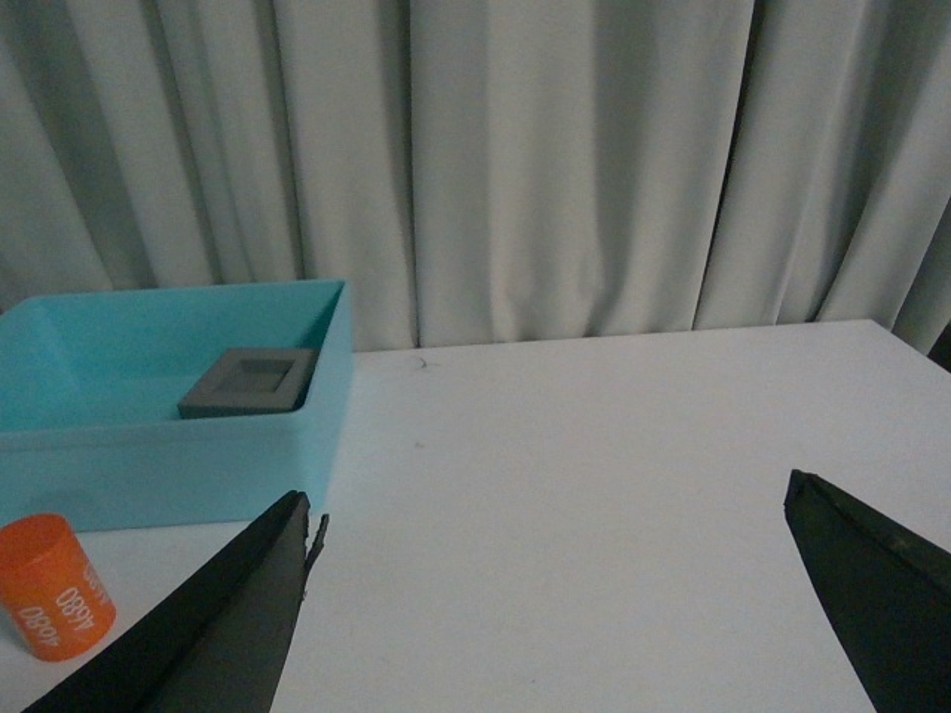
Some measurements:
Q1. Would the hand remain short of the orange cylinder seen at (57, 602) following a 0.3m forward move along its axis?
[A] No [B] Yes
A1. [A]

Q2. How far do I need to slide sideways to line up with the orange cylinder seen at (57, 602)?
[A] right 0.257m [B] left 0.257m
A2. [B]

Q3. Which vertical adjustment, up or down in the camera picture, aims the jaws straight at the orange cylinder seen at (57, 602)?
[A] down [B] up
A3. [A]

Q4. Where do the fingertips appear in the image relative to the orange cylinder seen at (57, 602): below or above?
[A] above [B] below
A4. [A]

